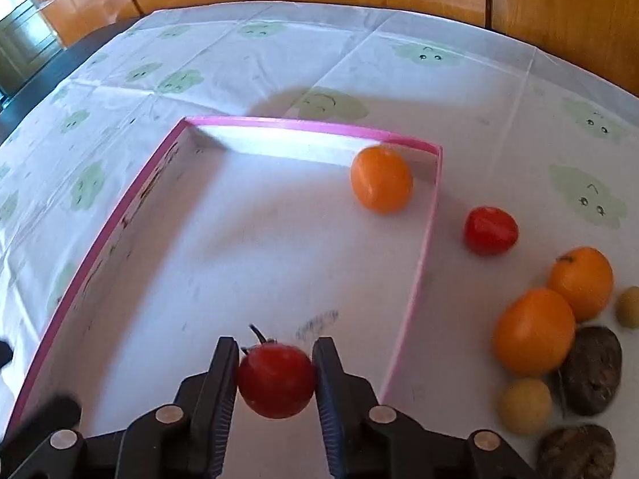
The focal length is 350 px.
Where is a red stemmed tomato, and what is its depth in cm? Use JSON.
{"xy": [274, 372], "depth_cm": 10.0}
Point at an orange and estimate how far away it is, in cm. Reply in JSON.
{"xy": [535, 333], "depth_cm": 11.7}
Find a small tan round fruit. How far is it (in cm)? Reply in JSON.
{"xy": [525, 403], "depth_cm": 11.5}
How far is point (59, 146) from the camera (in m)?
0.375
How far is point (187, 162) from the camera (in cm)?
25.8
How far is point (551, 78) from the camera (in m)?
0.216
